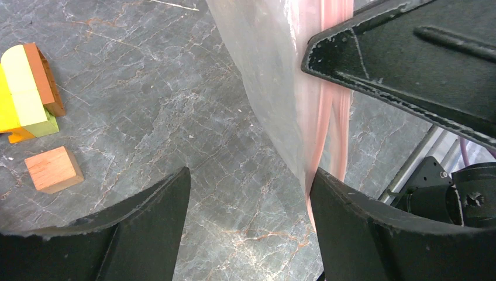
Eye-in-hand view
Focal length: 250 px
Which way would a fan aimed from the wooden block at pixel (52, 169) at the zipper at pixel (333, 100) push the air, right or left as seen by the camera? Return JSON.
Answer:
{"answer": "right"}
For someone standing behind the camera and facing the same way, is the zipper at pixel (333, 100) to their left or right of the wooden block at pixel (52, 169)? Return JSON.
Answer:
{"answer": "right"}
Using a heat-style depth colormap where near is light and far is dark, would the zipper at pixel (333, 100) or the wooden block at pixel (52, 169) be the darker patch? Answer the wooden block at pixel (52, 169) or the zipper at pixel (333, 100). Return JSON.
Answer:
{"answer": "the wooden block"}
